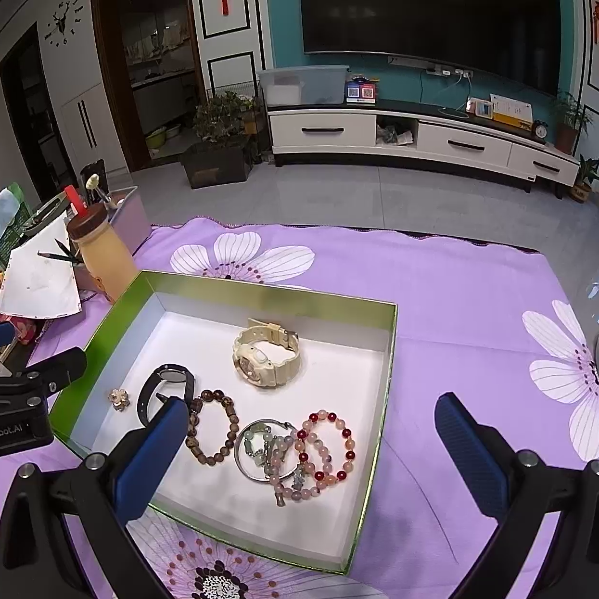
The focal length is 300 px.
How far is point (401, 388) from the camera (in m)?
0.268
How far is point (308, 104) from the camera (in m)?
1.351
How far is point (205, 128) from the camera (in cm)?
152.4
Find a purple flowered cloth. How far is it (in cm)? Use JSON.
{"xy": [490, 331], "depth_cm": 30.2}
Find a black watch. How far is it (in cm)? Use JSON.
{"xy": [169, 372], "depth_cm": 26.2}
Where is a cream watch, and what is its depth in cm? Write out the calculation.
Pixel: (249, 359)
Endpoints: (233, 348), (300, 361)
Size in the image = sqrt((300 - 233)^2 + (361 - 348)^2) = 68 px
Actual size: about 6.2 cm
Depth = focal length * actual size / size in the image = 300 * 6.2 / 68 = 27.4 cm
